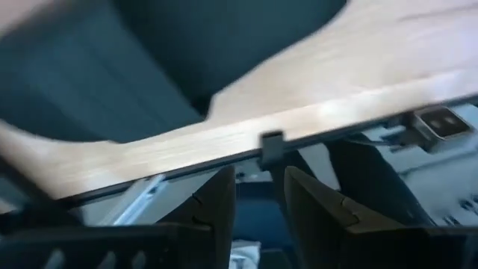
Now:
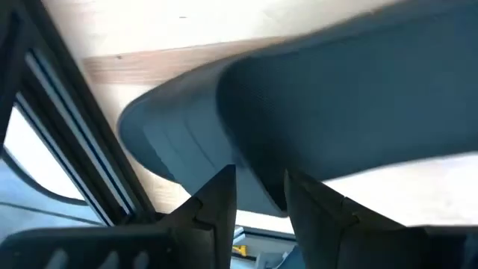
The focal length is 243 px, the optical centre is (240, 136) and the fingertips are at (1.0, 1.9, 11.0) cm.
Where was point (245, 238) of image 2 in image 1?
[168, 185]
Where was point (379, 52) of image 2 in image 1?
out of view
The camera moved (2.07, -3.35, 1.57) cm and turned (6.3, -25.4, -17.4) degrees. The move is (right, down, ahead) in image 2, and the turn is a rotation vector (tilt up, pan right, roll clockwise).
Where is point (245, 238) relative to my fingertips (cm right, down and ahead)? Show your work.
Same point in image 1: (168, 185)
Lens distortion: small
With the camera's turn undone = (168, 185) rotated by (-6.3, 25.4, 17.4) degrees = (261, 203)
Disparity in y = 203 - 238 = -35 px
Pixels from centre = 203 - 136 = 67 px
Depth = (focal length * move down - pixels from centre * move ahead) / disparity = (243 * (-3.35) - 67 * 1.57) / (-35) = (-814.05 - 105.19) / (-35) = -919.24 / (-35) = 26.3 cm
Right of the camera = (x - centre x) * depth / focal length = (245 - 240) * 26.3 / 243 = 0.5 cm
Down from the camera = (y - centre y) * depth / focal length = (238 - 136) * 26.3 / 243 = 11.0 cm
From the fingertips = (right, down, depth) - fingertips = (0.5, 11.0, 26.3) - (1.0, 1.9, 11.0) = (-0.5, 9.1, 15.3) cm
Would the fingertips close on that exact spot? no
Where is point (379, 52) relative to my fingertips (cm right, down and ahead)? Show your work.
Same point in image 1: out of view, so can't triangulate
Depth by eye ~ 12.2 cm
Right of the camera = (x - centre x) * depth / focal length = (379 - 240) * 12.2 / 243 = 7.0 cm
Down from the camera = (y - centre y) * depth / focal length = (52 - 136) * 12.2 / 243 = -4.2 cm
From the fingertips = (right, down, depth) - fingertips = (7.0, -4.2, 12.2) - (1.0, 1.9, 11.0) = (6.0, -6.1, 1.2) cm
Would the fingertips close on that exact spot? no
